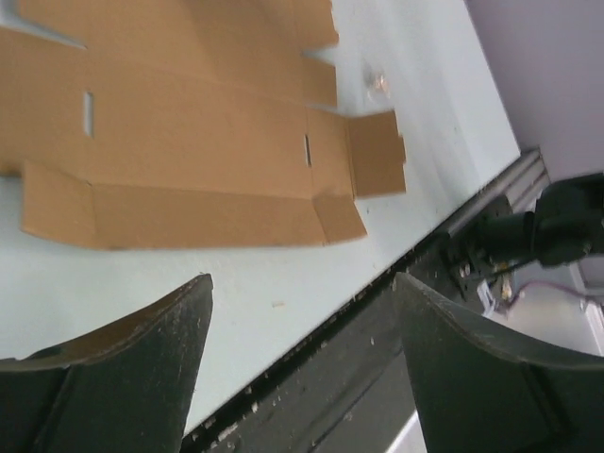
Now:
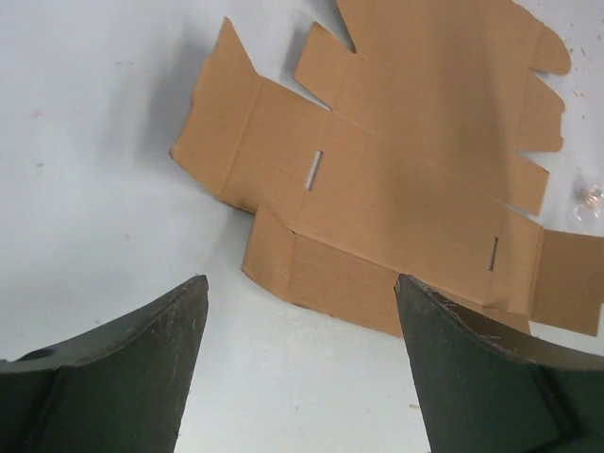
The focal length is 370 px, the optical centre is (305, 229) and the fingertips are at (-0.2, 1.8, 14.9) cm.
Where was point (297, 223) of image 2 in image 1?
[90, 173]
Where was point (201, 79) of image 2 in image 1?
out of view
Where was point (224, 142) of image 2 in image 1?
out of view
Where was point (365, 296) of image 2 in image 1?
[190, 221]
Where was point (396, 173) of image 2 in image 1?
[186, 98]
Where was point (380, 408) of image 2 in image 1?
[246, 316]
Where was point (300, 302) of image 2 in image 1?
[115, 246]
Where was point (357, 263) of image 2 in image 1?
[172, 195]
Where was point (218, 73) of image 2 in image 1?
out of view
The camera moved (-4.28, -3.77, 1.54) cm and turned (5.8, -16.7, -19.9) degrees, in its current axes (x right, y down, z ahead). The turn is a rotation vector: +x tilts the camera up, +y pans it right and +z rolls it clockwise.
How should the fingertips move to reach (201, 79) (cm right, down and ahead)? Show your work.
In image 1: out of view, so can't triangulate
Depth by eye ≈ 18.0 cm
Right of the camera = (x - centre x) * depth / focal length = (201 - 305) * 18.0 / 370 = -5.1 cm
Down from the camera = (y - centre y) * depth / focal length = (79 - 229) * 18.0 / 370 = -7.3 cm
Offset = (right, down, depth) - fingertips = (-5.1, -7.3, 18.0) - (-0.2, 1.8, 14.9) = (-4.9, -9.1, 3.1) cm
If I closed now, would that point be between the fingertips? no
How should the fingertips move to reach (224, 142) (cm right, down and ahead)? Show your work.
In image 1: out of view, so can't triangulate
Depth by eye ≈ 21.2 cm
Right of the camera = (x - centre x) * depth / focal length = (224 - 305) * 21.2 / 370 = -4.6 cm
Down from the camera = (y - centre y) * depth / focal length = (142 - 229) * 21.2 / 370 = -5.0 cm
Offset = (right, down, depth) - fingertips = (-4.6, -5.0, 21.2) - (-0.2, 1.8, 14.9) = (-4.4, -6.8, 6.3) cm
If I closed now, would that point be between the fingertips? no
